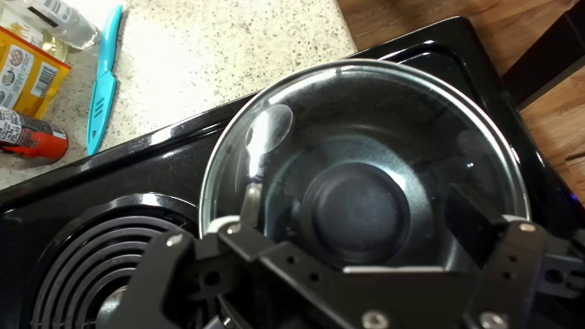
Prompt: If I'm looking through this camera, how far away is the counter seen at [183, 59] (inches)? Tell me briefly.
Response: From the lens, the counter seen at [183, 59] is about 16.3 in away.

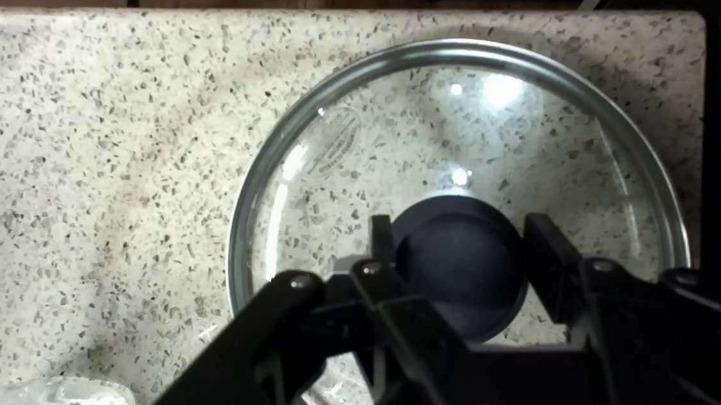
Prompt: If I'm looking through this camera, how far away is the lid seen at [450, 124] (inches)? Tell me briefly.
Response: From the lens, the lid seen at [450, 124] is about 8.3 in away.

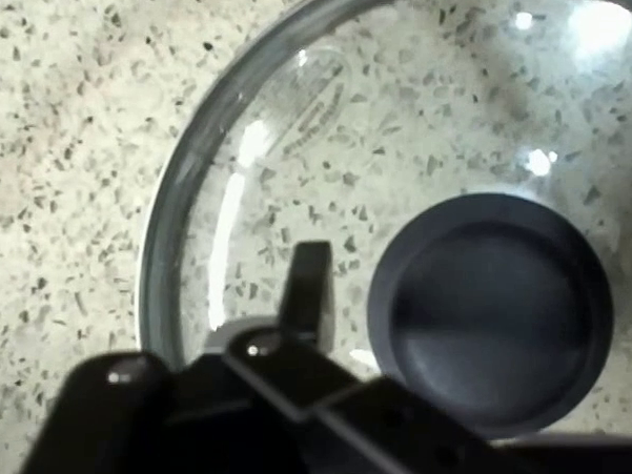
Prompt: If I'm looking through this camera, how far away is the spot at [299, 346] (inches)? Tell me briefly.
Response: From the lens, the spot at [299, 346] is about 4.8 in away.

